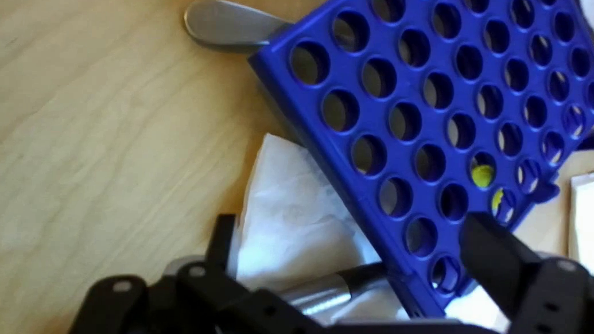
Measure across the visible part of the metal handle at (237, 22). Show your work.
True size: about 2.4 cm
Opposite edges: (232, 45), (241, 5)
Size in pixels = sqrt((241 - 232)^2 + (45 - 5)^2) = 41 px
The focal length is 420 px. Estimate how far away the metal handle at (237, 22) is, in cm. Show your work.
Depth = focal length * true size / size in pixels = 420 * 2.4 / 41 = 24.6 cm
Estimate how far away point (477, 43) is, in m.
0.283
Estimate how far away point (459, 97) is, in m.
0.278
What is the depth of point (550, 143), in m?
0.324
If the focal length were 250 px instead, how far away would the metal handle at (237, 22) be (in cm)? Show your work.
Depth = focal length * true size / size in pixels = 250 * 2.4 / 41 = 14.6 cm
